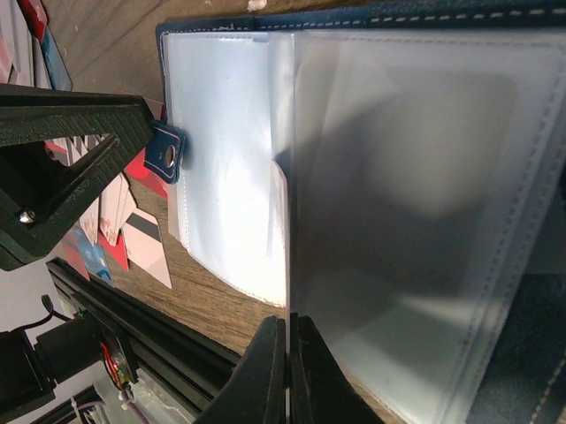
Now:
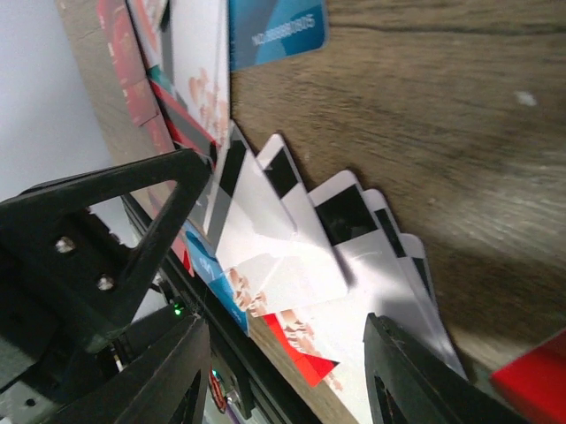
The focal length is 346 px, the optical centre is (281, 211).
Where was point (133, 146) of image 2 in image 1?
hidden
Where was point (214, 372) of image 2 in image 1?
[114, 364]
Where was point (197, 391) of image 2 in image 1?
on the gripper
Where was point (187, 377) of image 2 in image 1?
on the gripper
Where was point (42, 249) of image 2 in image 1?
out of view
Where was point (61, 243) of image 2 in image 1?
out of view
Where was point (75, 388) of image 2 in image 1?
out of view
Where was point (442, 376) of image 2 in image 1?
on the gripper
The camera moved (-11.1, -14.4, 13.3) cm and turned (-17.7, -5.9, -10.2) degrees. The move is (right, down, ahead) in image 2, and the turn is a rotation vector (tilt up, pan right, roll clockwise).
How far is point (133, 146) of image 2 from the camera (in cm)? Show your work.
Same point in image 1: hidden, so can't triangulate
Depth ≈ 30.7 cm
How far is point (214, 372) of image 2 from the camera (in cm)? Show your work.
Same point in image 1: (114, 364)
Lens distortion: small
With the camera's turn undone = (114, 364) rotated by (17.7, 5.9, 10.2) degrees = (153, 220)
Shift in y = 220 − 372 = -152 px
Pixels from centre = 220 − 211 = 9 px
Depth = (focal length × move down − pixels from centre × move ahead) / shift = (346 × (-14.4) − 9 × 13.3) / (-152) = (-4982.4 − 119.7) / (-152) = -5102.1 / (-152) = 33.6 cm
